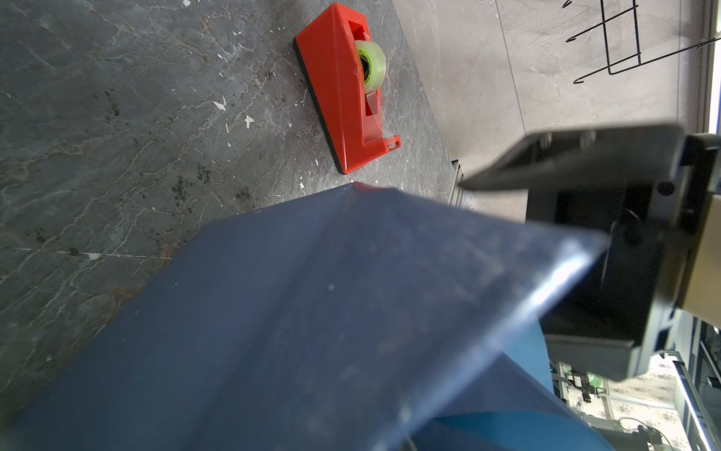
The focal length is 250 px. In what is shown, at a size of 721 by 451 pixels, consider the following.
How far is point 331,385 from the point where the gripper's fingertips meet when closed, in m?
0.04

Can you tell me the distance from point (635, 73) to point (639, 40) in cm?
5.7

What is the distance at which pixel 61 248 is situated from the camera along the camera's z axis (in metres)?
0.13

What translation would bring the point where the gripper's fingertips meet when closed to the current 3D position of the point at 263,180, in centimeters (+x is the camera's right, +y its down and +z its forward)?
(-8.6, -8.0, 13.0)

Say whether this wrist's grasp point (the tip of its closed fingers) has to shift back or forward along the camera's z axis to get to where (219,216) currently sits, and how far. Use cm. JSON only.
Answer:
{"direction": "forward", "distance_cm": 9.6}

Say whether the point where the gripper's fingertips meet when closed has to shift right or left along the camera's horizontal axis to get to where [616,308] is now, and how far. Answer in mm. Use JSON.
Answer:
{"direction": "right", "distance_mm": 117}

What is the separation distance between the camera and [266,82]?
0.24 metres

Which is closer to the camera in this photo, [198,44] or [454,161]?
[198,44]

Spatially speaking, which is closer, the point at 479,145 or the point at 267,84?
the point at 267,84

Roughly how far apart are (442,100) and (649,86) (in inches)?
16.06

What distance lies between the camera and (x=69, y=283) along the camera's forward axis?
0.13 metres

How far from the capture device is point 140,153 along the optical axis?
160mm

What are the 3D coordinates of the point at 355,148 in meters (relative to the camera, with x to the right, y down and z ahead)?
(-0.005, -0.073, 0.289)

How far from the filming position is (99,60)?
0.15 m

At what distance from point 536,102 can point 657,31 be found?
199 mm

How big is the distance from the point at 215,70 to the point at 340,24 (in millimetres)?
125

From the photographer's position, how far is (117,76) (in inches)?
6.18

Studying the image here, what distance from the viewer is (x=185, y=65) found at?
0.622 ft

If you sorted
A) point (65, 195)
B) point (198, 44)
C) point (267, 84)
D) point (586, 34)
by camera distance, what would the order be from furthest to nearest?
point (586, 34) → point (267, 84) → point (198, 44) → point (65, 195)

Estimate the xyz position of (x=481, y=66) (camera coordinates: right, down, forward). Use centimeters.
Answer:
(29.2, -33.5, 60.3)

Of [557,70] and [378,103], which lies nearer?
[378,103]

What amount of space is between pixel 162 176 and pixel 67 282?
71mm

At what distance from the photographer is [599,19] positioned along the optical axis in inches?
19.11

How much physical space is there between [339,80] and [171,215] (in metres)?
0.20

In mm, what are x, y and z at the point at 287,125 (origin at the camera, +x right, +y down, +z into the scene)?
(-73, -87, 258)

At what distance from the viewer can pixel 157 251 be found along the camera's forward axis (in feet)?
0.52

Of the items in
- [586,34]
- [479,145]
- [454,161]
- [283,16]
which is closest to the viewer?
[283,16]
